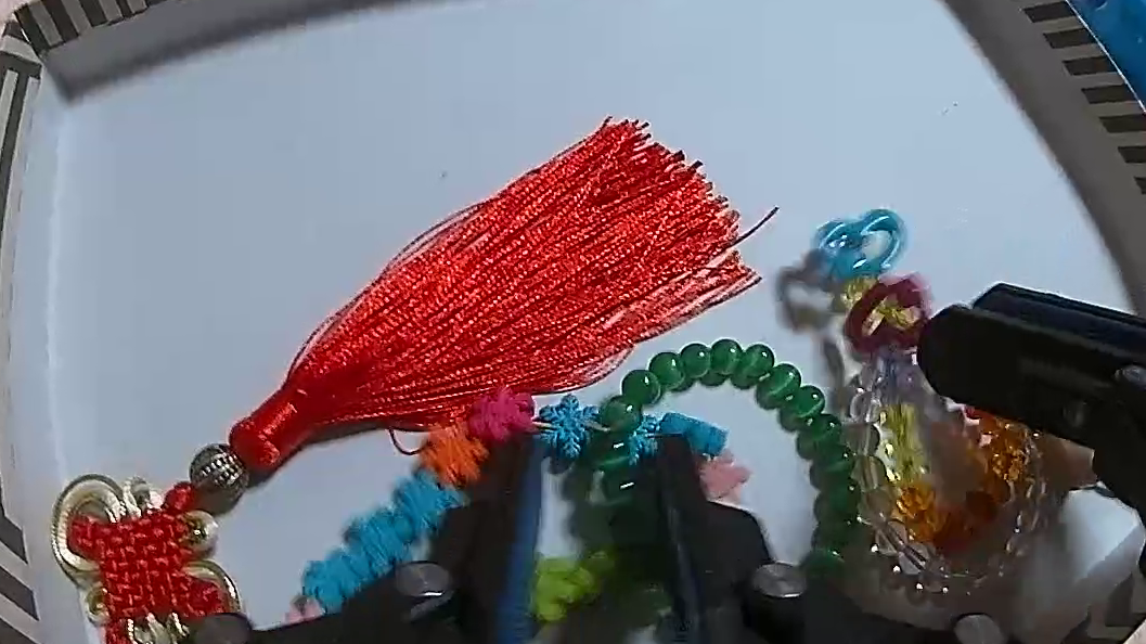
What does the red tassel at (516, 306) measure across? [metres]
I'd estimate 0.044 metres.
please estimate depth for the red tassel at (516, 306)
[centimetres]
13.9 centimetres.
